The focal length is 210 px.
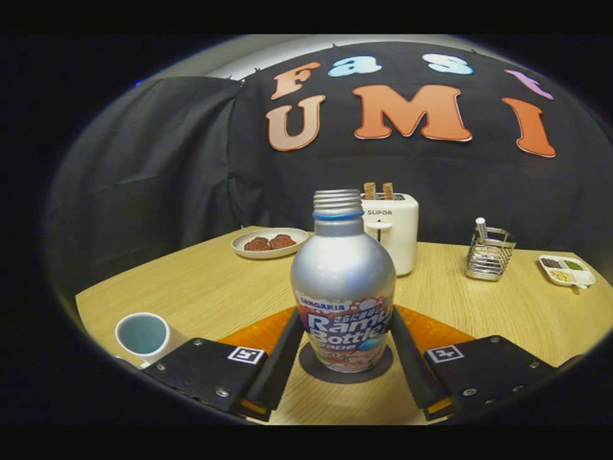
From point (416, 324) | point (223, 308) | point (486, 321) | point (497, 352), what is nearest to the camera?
point (497, 352)

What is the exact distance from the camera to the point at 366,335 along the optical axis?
108 millimetres

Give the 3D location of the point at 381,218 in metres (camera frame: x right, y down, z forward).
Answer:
(0.109, -0.020, 0.293)

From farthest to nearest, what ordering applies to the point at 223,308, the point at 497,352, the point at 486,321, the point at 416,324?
the point at 223,308 > the point at 486,321 > the point at 416,324 > the point at 497,352

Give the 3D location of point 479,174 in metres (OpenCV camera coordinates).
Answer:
(0.481, -0.193, 0.424)

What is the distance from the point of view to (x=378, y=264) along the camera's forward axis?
0.103 meters

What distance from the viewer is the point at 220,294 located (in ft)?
1.080

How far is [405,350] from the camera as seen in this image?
8.4 centimetres

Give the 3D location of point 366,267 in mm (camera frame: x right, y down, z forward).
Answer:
(29, 21, 100)

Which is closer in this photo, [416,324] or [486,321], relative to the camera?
[416,324]

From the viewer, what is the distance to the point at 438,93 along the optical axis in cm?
38.7

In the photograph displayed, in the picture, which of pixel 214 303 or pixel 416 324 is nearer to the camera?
pixel 416 324

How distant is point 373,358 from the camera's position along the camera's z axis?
4.93 inches

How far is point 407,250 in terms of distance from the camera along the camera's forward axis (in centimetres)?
30.2

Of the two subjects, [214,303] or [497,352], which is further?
[214,303]

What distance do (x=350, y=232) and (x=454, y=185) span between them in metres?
0.568

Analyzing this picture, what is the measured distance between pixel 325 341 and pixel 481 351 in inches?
3.64

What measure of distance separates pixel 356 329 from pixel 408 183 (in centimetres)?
58.1

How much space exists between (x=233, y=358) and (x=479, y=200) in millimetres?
675

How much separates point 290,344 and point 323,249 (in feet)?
0.220

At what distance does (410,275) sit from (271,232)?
16.19 inches

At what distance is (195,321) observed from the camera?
0.828ft

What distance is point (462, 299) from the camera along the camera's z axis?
0.232 m
